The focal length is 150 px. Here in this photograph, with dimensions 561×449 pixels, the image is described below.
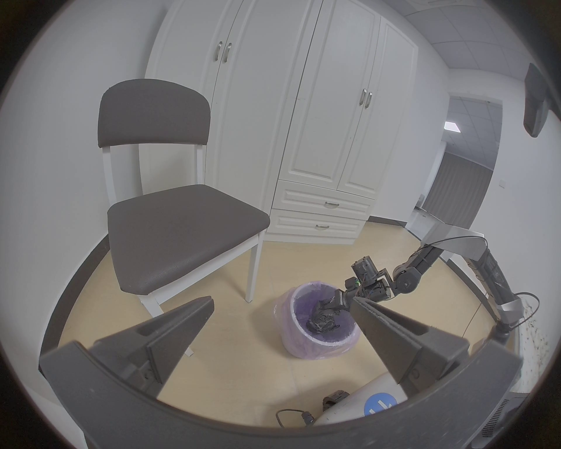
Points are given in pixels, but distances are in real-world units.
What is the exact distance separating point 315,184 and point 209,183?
615mm

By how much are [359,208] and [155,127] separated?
1.236m

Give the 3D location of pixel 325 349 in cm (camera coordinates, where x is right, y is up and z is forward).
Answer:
(12.5, -34.0, 33.5)

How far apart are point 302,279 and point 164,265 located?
0.744 meters

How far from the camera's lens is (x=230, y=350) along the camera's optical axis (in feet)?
1.443

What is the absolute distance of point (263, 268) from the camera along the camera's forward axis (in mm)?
846

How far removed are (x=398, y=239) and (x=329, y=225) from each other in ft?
4.284

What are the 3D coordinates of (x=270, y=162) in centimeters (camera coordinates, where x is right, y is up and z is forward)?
(-4.8, 33.7, 78.1)

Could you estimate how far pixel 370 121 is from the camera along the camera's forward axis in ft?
2.392

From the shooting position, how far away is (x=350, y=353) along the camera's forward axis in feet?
1.604

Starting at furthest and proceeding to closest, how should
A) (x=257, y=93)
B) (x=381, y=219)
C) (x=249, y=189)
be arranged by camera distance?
1. (x=381, y=219)
2. (x=249, y=189)
3. (x=257, y=93)

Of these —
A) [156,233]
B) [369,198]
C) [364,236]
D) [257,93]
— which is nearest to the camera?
[156,233]

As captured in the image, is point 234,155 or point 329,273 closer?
point 234,155

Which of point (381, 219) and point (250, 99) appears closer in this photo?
point (250, 99)

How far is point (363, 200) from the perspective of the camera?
103.0 cm

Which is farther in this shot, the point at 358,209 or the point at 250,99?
the point at 358,209

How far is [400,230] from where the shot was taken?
1.970 metres

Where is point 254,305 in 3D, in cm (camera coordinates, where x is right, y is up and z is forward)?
(-11.5, -35.7, 63.1)

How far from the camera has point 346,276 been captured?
2.981ft

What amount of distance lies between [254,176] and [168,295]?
699 mm

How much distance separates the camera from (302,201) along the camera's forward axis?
36.99 inches

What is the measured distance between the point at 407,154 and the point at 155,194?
93.17 inches

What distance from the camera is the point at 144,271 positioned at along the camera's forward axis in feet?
0.608
